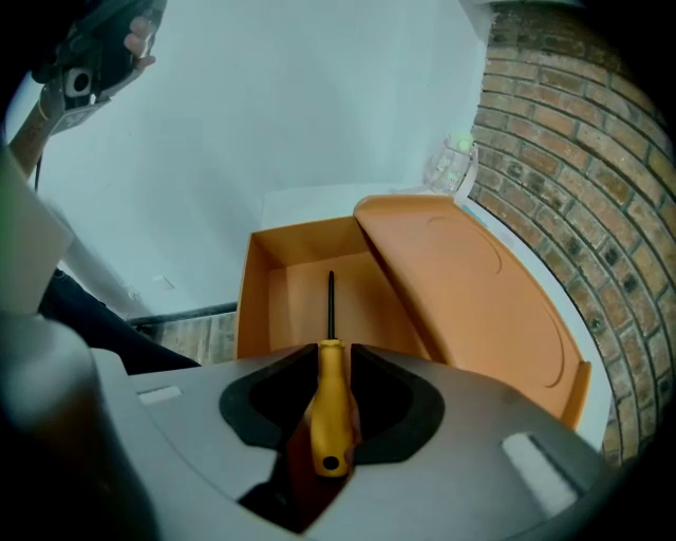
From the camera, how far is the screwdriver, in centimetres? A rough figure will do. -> 9cm
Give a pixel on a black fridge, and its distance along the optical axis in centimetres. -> No black fridge in view, so I can't say.
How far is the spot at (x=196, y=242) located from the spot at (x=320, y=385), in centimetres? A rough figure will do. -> 71cm
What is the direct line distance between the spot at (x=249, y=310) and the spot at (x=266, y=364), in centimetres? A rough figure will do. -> 5cm
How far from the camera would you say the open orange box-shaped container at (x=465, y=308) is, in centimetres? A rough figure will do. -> 9cm
